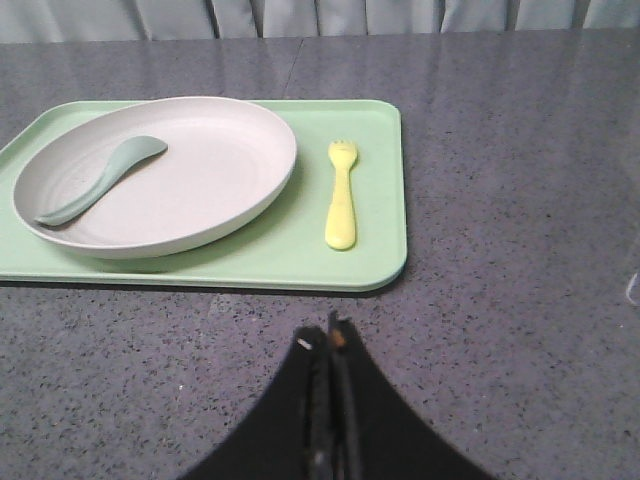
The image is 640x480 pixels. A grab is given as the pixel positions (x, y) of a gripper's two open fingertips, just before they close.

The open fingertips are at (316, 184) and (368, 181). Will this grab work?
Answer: Yes

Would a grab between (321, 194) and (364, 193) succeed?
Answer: Yes

